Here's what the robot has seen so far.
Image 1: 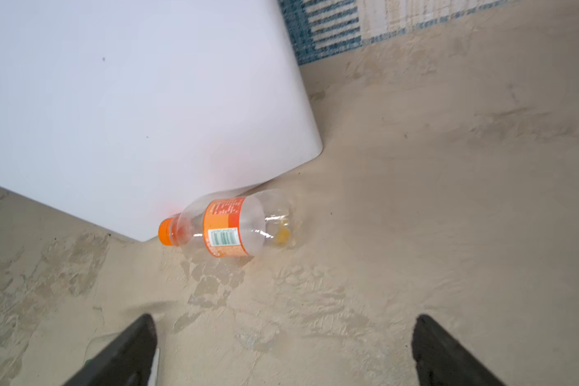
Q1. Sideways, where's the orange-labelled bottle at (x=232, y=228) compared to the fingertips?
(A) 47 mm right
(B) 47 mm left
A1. B

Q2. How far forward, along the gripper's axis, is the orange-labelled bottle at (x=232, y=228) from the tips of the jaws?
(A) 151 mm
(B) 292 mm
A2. A

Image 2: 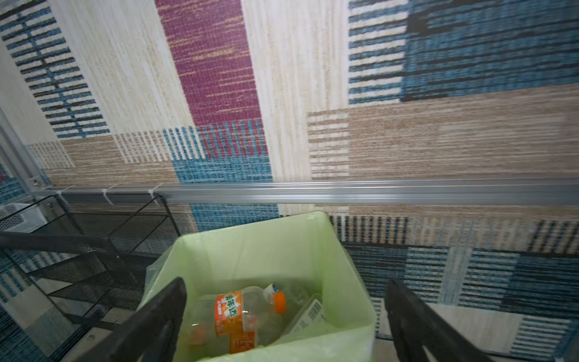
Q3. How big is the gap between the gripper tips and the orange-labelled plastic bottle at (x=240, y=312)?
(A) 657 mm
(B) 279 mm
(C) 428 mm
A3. B

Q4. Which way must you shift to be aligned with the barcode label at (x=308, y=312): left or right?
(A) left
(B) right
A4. B

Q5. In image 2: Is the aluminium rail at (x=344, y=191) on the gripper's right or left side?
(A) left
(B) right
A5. B

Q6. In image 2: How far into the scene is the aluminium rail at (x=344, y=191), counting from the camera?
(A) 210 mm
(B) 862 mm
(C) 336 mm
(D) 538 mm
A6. C

